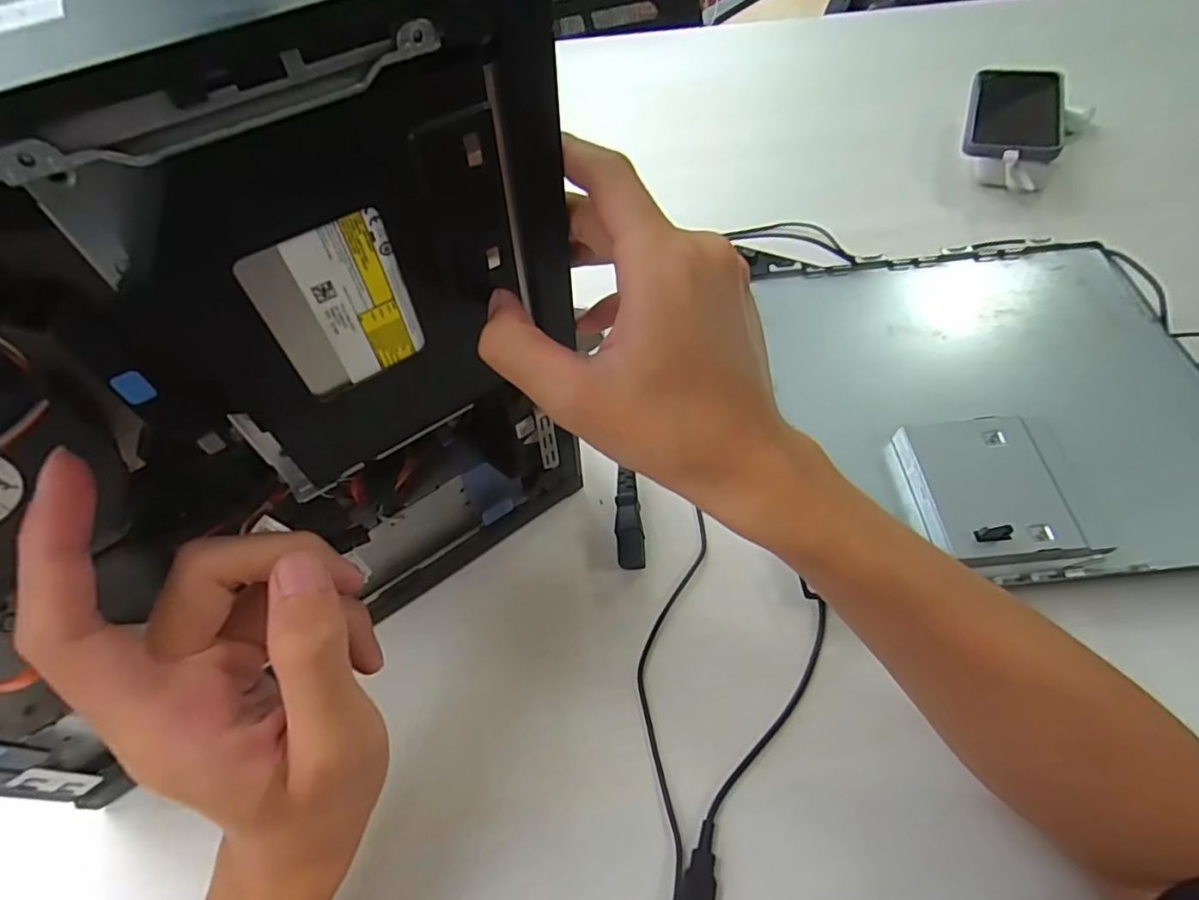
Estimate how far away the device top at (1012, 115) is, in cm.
59.1
